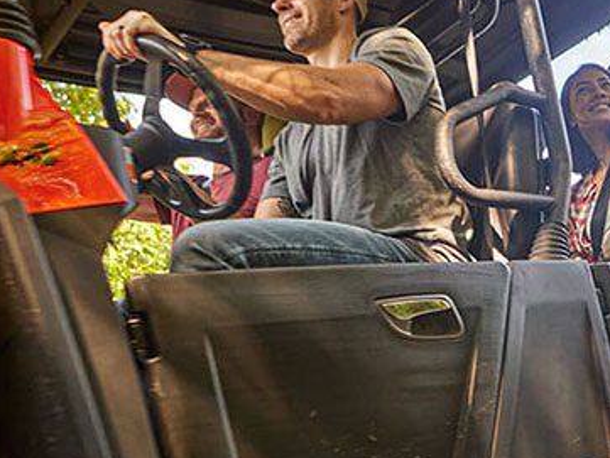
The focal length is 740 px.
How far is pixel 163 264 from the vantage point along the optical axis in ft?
4.85

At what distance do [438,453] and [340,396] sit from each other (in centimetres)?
19

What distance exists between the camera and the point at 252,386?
1037mm

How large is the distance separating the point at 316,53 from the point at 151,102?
71 centimetres

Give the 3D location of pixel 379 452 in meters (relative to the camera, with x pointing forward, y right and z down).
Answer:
(1.07, 0.11, 0.33)

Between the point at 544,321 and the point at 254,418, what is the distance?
0.55 m

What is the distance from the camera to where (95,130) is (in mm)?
1062

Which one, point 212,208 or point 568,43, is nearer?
point 212,208

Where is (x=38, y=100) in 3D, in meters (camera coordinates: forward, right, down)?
(1.07, -0.33, -0.16)

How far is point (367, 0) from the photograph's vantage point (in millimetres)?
2347

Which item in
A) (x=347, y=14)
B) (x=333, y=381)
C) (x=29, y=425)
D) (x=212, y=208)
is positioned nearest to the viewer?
(x=29, y=425)

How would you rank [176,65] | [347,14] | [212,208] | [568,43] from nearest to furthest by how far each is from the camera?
[176,65]
[212,208]
[347,14]
[568,43]

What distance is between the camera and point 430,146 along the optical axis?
1.61m

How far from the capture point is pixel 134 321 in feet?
3.37

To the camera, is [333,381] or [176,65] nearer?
[333,381]

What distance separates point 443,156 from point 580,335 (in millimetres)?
462

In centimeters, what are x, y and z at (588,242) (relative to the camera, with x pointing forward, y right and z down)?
(244, 97, 4)

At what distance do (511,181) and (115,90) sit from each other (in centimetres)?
94

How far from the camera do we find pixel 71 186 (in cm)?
100

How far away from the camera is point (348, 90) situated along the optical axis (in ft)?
4.92

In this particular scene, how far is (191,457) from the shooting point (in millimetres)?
977

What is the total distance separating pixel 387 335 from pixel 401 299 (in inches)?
2.6
